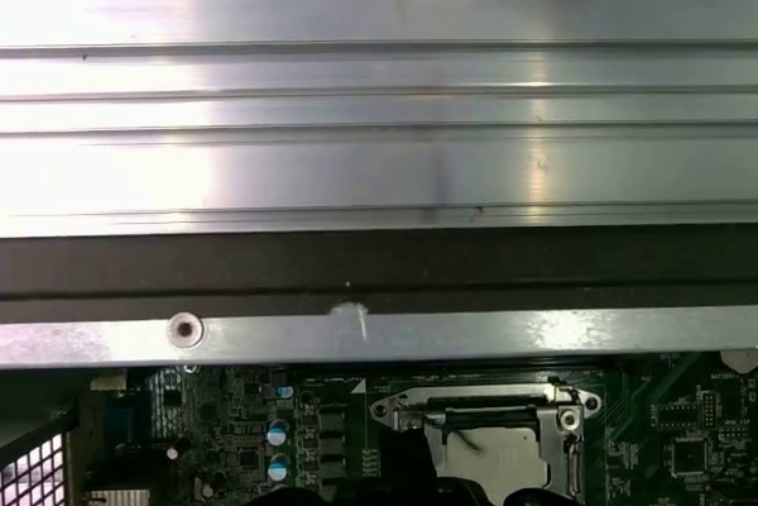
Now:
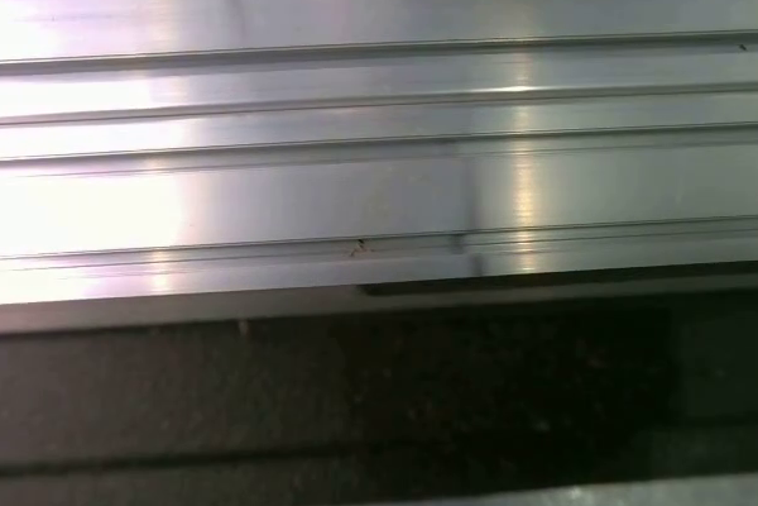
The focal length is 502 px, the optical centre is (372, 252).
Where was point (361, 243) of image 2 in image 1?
[481, 209]
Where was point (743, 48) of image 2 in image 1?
out of view
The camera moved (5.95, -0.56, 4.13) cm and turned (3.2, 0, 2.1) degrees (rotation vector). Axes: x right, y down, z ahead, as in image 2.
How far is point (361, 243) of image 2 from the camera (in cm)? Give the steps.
Match in image 1: (481, 209)
Lens distortion: small
With the camera's turn undone = (481, 209) rotated by (-3.2, 0, -2.1) degrees = (479, 233)
Parallax in x = 479 - 361 = 118 px
Pixels from centre = 479 - 372 = 107 px
Depth = (focal length * move right - pixels from centre * move ahead) / parallax = (502 * 5.95 - 107 * 4.13) / 118 = (2986.9 - 441.91) / 118 = 2544.99 / 118 = 21.6 cm
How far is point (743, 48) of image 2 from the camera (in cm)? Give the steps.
Match in image 1: out of view, so can't triangulate
Depth by eye ≈ 21.4 cm
